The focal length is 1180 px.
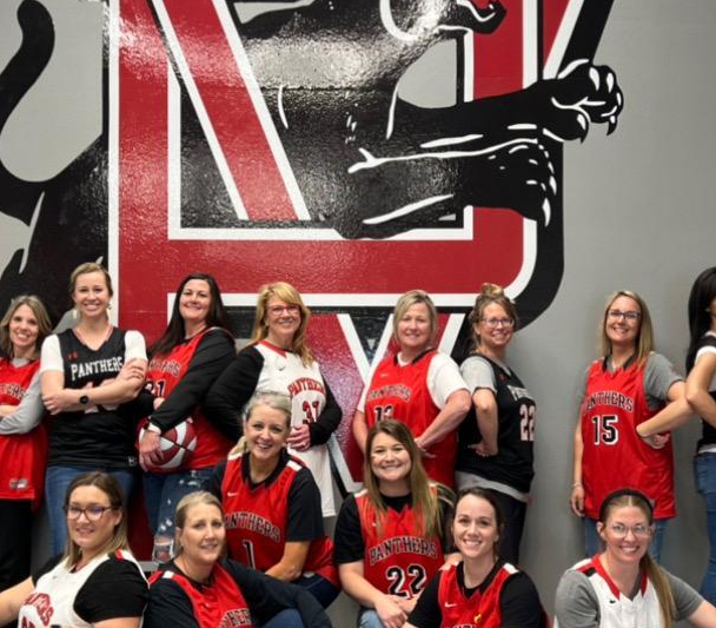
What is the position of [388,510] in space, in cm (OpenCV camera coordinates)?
(10, 66, 397)

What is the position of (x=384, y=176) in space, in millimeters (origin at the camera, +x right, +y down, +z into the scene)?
(113, -595, 5151)

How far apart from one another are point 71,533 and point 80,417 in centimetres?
139

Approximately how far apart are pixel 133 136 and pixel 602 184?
2044 mm

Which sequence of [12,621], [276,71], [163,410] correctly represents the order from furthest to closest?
[276,71] → [163,410] → [12,621]

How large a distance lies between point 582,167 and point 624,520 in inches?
89.1

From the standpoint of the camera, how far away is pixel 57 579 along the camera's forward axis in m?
3.30

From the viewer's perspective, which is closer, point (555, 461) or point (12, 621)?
point (12, 621)

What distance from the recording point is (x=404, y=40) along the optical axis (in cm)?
520

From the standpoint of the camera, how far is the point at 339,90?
519 cm

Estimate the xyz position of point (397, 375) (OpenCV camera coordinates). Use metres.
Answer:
(0.16, 0.25, 4.73)

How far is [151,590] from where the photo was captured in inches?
132

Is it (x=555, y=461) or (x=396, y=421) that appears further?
(x=555, y=461)

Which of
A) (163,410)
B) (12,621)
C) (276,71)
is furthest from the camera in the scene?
(276,71)

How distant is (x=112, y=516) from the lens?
3.32 metres

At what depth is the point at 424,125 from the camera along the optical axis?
204 inches

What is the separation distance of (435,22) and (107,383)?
2111mm

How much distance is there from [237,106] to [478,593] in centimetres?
257

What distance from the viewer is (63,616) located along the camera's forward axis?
10.6ft

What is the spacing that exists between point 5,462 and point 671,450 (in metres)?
2.73

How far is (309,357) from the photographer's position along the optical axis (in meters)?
4.71

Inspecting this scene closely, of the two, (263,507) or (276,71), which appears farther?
(276,71)

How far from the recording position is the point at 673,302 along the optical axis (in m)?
5.15
